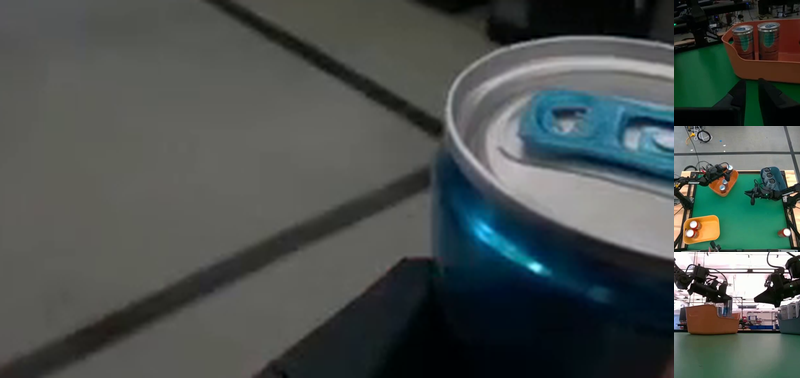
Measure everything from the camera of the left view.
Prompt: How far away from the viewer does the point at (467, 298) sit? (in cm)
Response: 8.8 cm.

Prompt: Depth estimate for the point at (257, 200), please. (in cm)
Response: 191.2 cm.

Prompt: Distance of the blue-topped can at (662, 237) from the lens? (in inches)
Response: 3.0 in.

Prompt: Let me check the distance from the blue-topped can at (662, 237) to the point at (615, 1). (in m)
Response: 2.369 m.

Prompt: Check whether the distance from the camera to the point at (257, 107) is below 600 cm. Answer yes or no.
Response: Yes.

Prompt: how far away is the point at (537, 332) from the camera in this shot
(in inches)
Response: 3.2 in.

